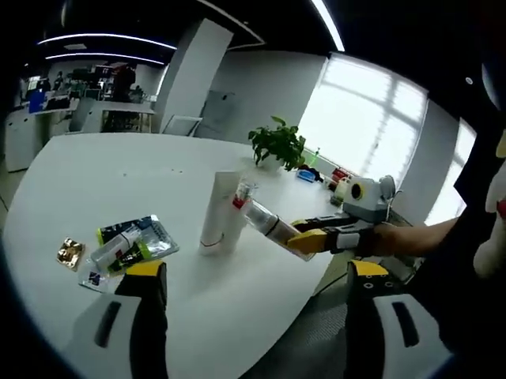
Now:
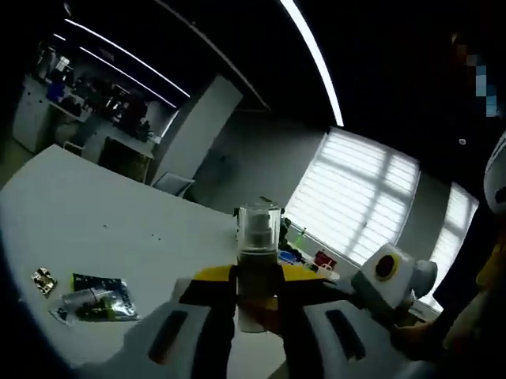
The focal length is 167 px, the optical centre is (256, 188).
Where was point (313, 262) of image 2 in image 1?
[331, 179]
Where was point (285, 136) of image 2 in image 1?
[285, 64]
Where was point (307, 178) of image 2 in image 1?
[313, 103]
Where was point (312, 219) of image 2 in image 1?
[324, 142]
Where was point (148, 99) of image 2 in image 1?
[133, 64]
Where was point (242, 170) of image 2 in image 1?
[246, 103]
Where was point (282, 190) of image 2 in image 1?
[290, 117]
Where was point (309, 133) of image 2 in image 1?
[309, 59]
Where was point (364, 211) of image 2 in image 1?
[374, 133]
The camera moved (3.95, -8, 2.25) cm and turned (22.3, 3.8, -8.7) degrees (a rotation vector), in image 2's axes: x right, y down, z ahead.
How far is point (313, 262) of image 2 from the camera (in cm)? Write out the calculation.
In image 1: (331, 179)
Lens distortion: too large to triangulate
Depth by eye ~ 124.6 cm
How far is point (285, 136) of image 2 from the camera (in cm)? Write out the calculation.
In image 1: (285, 64)
Lens distortion: too large to triangulate
Depth by eye ~ 302.4 cm
